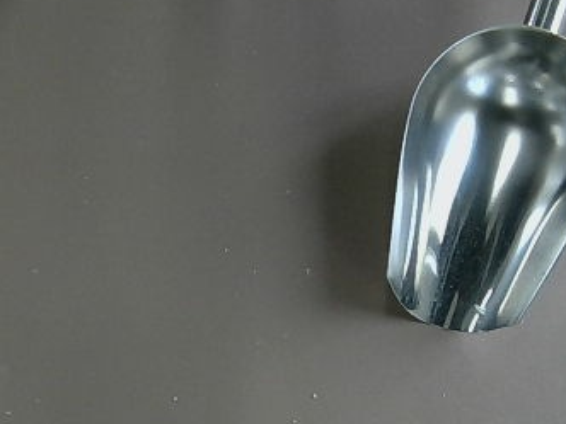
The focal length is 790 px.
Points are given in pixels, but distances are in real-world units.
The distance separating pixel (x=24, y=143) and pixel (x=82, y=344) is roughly 11.0 centimetres.
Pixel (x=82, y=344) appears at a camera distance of 40.1 centimetres.
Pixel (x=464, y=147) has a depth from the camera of 38.5 centimetres.
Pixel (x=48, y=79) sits 42.8 centimetres from the camera.
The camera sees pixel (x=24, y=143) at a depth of 42.2 centimetres.
